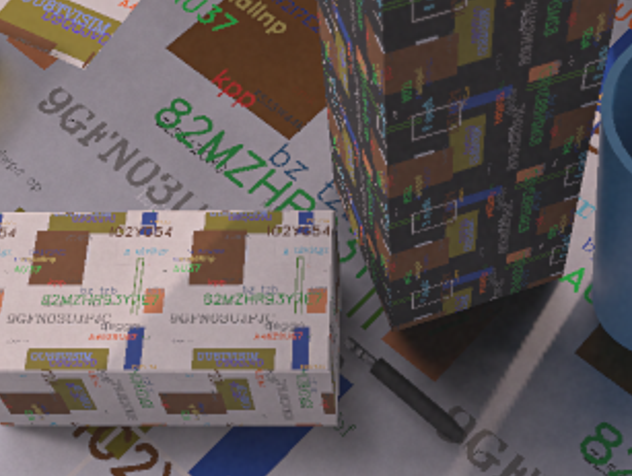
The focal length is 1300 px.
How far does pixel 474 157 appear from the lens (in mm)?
372

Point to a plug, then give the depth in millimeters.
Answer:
[410,394], 433 millimeters

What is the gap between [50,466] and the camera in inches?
17.16

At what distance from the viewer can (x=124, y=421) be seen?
437 mm

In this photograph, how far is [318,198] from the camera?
0.482 m

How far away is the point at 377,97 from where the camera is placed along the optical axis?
1.127 feet

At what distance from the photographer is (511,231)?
41.7cm

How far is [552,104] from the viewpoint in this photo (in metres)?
0.361

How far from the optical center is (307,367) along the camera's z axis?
39.9 cm

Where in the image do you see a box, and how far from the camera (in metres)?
[159,320], 0.411 metres
